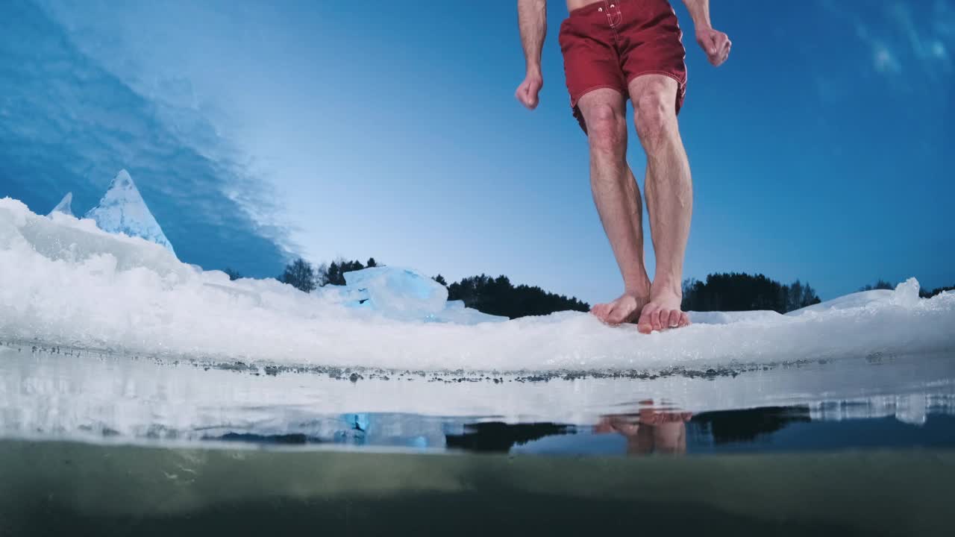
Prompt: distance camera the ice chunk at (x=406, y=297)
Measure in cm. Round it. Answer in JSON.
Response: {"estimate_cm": 309}

